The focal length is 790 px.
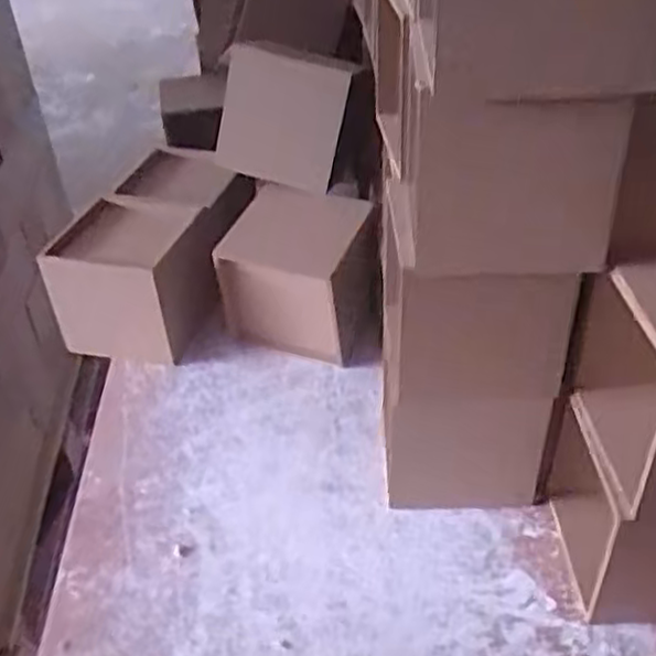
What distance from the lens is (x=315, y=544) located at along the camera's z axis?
0.580m

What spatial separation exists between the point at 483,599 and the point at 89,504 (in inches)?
12.03

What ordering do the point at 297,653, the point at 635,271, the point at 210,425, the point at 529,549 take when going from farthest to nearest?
the point at 210,425 → the point at 529,549 → the point at 297,653 → the point at 635,271

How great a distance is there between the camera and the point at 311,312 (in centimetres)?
70.2

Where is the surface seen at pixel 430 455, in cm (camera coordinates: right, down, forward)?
(7.9, 9.8, 60.6)

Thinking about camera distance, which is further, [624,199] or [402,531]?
[402,531]

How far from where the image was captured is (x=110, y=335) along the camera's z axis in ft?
2.446

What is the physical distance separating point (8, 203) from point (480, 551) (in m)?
1.455

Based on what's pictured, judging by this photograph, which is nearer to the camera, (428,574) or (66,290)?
(428,574)

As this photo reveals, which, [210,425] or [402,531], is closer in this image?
[402,531]

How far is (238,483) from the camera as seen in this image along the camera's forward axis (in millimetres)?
633

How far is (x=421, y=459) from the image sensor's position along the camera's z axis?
0.612m

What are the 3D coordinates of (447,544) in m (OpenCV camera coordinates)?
(0.086, 0.156, 0.573)

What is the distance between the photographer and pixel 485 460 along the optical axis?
1.928ft

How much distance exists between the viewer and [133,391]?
72.9 centimetres

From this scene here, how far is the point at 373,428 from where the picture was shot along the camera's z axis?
2.180 ft

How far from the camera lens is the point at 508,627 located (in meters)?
0.523

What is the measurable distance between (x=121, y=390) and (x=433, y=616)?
1.160ft

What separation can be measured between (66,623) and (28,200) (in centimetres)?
136.0

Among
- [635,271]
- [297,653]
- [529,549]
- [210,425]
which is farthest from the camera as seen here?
[210,425]

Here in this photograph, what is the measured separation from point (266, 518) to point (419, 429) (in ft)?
0.439

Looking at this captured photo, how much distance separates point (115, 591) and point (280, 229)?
1.048 ft

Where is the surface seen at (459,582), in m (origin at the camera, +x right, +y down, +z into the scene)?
(0.091, 0.176, 0.550)
